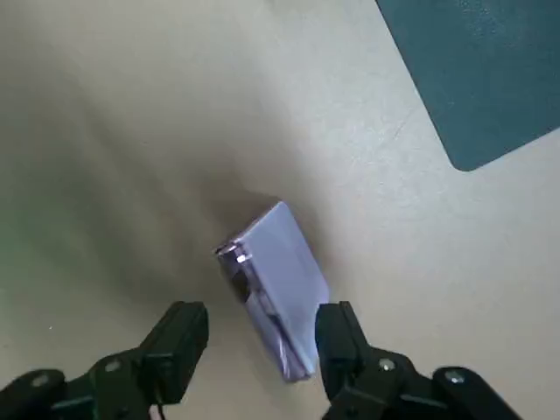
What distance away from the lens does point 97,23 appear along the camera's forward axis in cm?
21.5

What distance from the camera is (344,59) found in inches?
8.20

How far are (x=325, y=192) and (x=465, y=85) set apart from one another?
0.352 feet

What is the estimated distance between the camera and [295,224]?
0.729ft

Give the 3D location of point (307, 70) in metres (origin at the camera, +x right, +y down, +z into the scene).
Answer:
(0.016, -0.090, 0.211)

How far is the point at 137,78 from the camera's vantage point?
219 millimetres

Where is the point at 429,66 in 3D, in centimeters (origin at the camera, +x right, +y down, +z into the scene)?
(9.0, -9.0, 20.5)

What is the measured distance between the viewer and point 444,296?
0.755ft

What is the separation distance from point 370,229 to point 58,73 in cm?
23.2

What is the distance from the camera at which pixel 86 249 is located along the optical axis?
0.24 metres

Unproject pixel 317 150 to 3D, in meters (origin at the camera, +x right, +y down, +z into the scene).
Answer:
(0.022, -0.041, 0.219)

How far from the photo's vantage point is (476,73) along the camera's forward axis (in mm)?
204

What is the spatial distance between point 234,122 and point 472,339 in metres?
0.22

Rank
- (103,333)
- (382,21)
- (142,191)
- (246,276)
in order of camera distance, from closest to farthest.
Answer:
1. (246,276)
2. (382,21)
3. (142,191)
4. (103,333)

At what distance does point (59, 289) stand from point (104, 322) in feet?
0.14

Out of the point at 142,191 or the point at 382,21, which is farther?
the point at 142,191

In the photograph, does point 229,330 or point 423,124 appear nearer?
point 423,124

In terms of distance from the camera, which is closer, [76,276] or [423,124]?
[423,124]

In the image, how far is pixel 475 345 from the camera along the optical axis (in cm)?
23.5

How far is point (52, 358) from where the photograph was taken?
0.26 meters

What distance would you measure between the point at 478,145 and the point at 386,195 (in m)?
0.06

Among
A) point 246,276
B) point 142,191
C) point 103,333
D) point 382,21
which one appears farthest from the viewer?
point 103,333

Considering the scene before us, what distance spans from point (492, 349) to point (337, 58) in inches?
8.81
